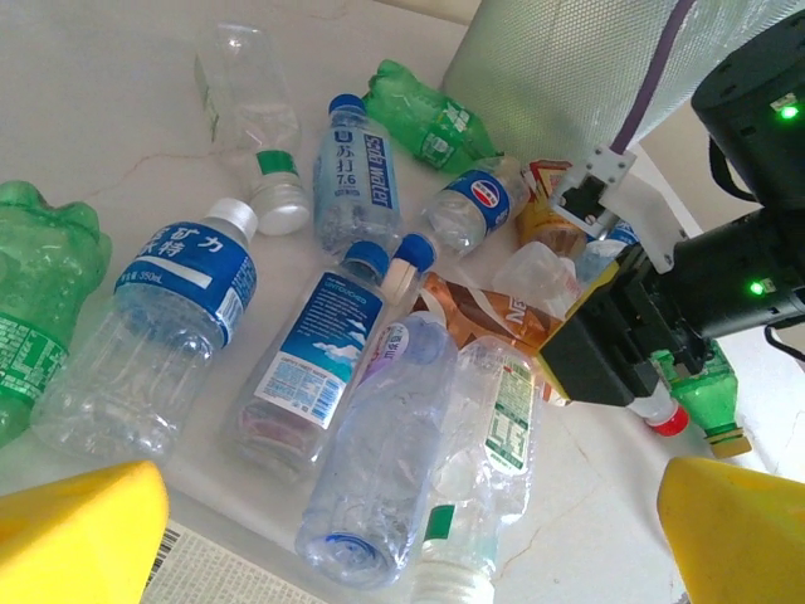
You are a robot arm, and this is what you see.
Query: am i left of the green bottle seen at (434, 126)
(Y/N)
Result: Y.
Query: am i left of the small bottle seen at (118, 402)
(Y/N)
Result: N.
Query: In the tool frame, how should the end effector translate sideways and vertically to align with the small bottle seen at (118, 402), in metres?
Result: left 0.124 and down 0.058
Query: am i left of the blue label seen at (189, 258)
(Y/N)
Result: N.
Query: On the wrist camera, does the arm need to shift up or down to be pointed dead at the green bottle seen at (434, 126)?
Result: up
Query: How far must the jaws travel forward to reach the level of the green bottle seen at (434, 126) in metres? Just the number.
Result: 0.400
